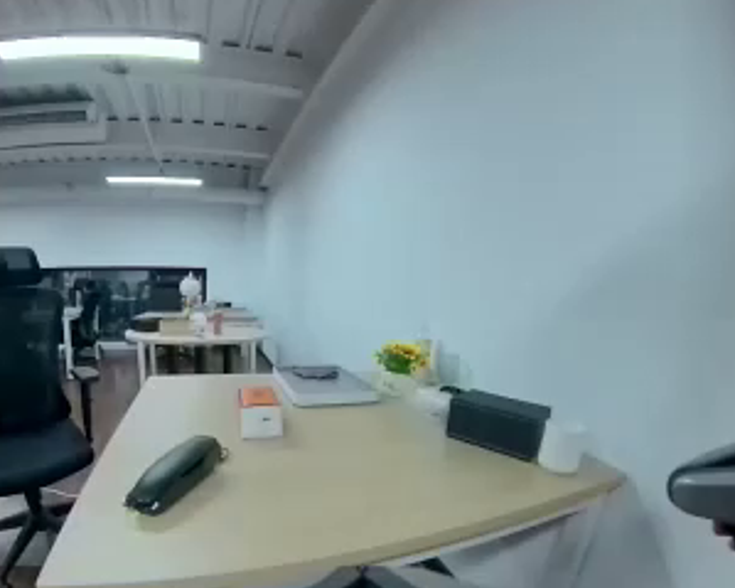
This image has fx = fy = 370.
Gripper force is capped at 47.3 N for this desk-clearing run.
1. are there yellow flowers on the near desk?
yes, there are
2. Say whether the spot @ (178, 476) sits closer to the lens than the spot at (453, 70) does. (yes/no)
yes
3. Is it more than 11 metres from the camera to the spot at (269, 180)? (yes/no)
no
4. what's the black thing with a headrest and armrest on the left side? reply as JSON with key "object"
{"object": "office chair"}
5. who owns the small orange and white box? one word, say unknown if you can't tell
unknown
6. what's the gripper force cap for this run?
47.3 N
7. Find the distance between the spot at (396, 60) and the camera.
1.83 metres
